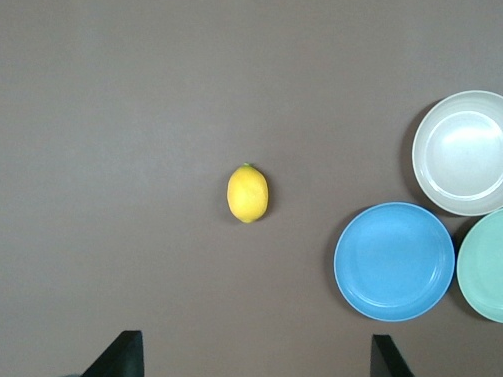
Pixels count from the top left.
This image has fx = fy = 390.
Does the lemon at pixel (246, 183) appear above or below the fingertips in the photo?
above
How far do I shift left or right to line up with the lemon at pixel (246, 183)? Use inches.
left: 1.7 in
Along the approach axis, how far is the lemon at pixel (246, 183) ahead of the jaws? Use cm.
40.9 cm
